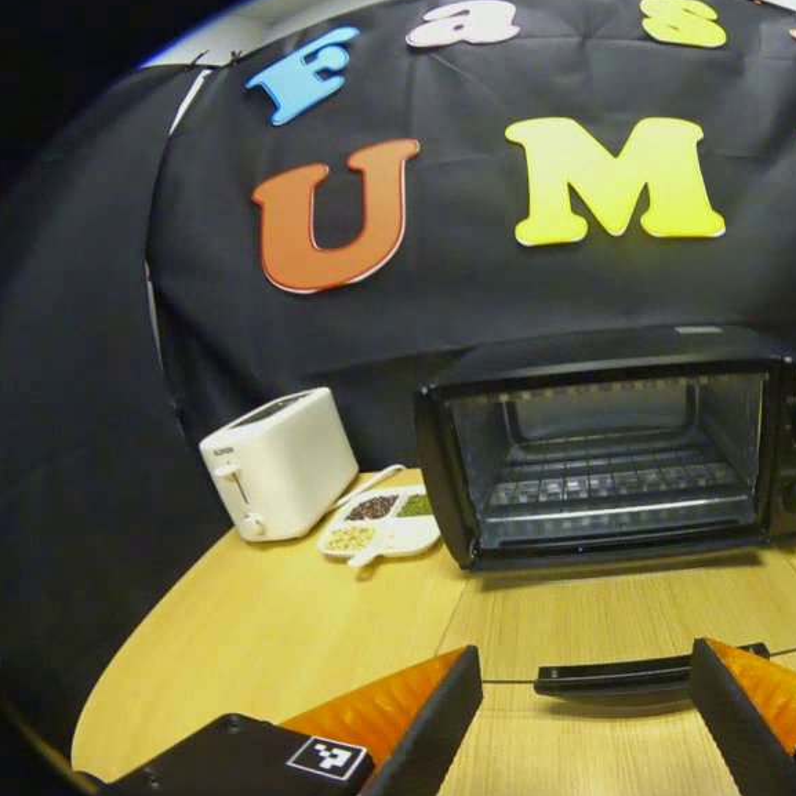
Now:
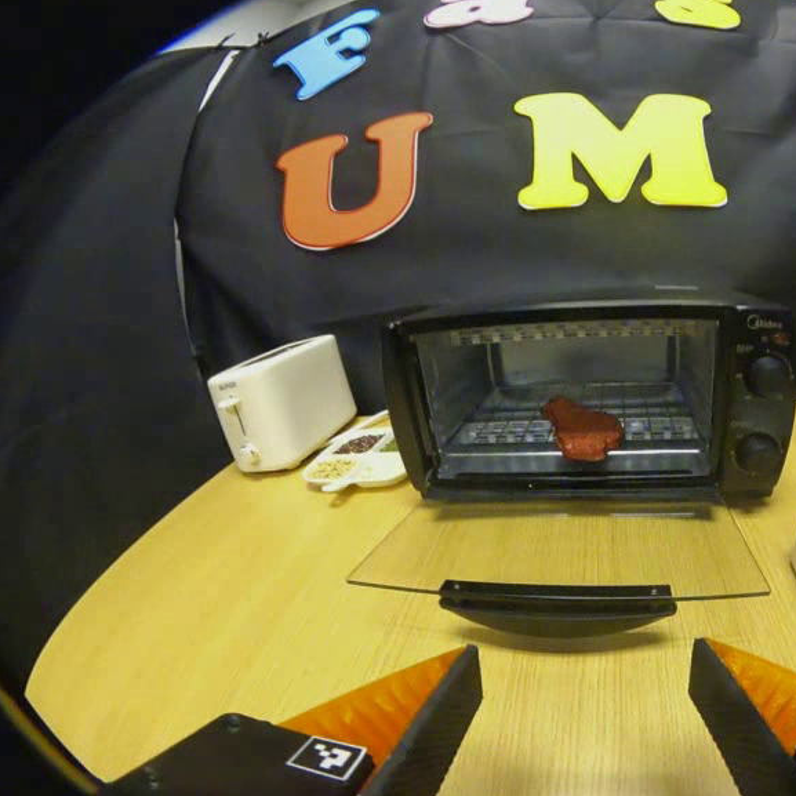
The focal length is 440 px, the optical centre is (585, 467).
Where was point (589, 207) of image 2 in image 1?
[588, 241]
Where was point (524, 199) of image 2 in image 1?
[522, 234]
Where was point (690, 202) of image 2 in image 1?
[689, 232]
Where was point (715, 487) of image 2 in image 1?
[762, 533]
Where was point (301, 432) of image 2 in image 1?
[308, 497]
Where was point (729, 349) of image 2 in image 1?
[778, 402]
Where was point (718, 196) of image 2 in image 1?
[716, 225]
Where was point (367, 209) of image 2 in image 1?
[354, 246]
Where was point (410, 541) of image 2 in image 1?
[463, 617]
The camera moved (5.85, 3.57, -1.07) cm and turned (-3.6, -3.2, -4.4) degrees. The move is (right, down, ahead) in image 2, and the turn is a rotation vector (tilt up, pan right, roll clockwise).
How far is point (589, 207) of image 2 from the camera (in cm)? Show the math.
Match in image 1: (588, 241)
Lens distortion: too large to triangulate
Depth by eye ≈ 54.9 cm
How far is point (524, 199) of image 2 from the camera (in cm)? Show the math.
Match in image 1: (522, 234)
Lens distortion: too large to triangulate
Depth by eye ≈ 54.1 cm
